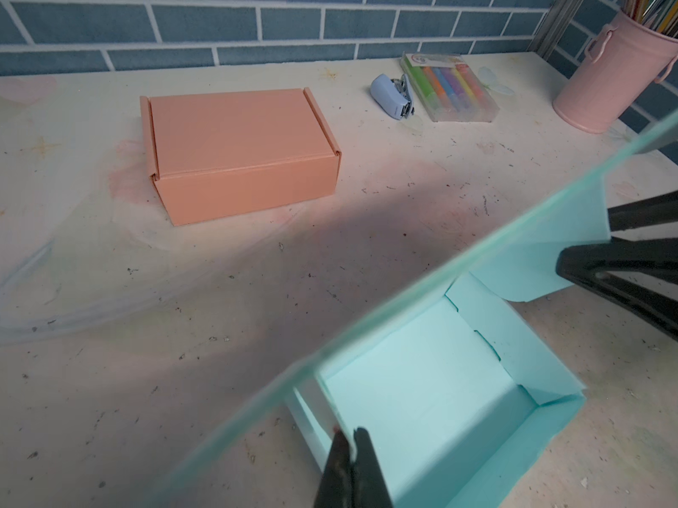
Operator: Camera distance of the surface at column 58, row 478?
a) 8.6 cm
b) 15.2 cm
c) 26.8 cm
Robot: b)
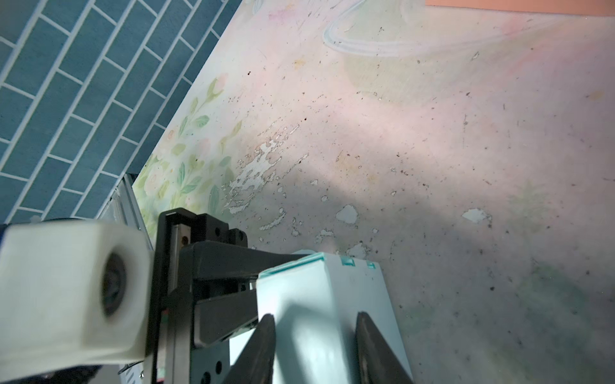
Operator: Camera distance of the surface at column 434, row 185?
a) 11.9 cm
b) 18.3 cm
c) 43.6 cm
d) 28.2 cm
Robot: b)
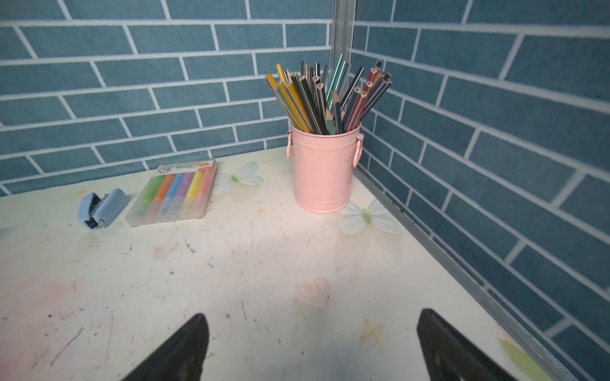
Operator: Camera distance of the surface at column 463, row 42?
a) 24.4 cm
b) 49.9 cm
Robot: a)
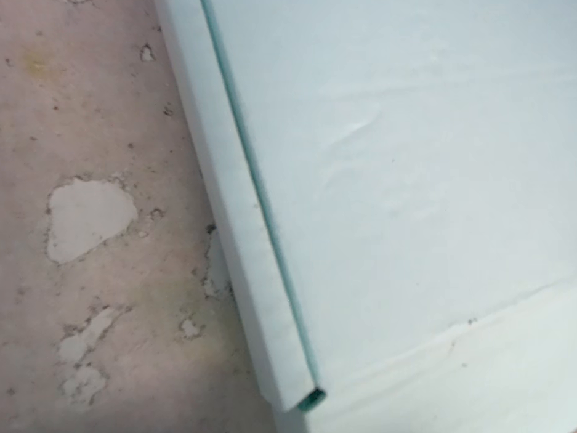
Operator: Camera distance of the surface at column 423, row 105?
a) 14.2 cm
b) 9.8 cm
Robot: b)
